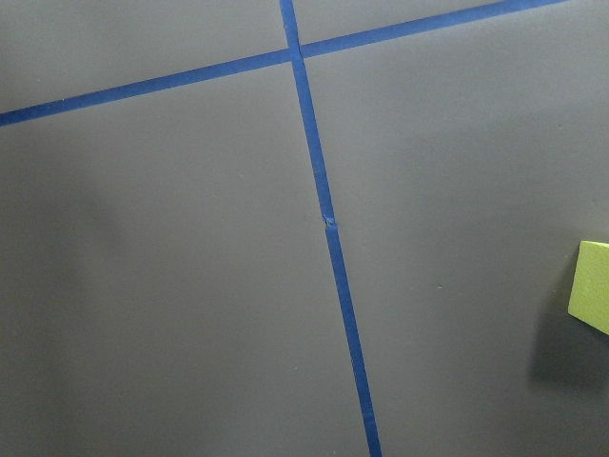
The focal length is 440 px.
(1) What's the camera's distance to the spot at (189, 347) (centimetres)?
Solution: That's 37.3 cm.
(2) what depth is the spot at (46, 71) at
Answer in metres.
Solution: Maybe 0.352 m.
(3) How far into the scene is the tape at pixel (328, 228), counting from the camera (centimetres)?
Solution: Depth: 35.8 cm.
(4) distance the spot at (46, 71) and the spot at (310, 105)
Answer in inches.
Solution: Close to 8.4 in.
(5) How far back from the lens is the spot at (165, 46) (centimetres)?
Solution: Around 34.7 cm.
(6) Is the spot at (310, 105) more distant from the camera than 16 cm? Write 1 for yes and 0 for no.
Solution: 1
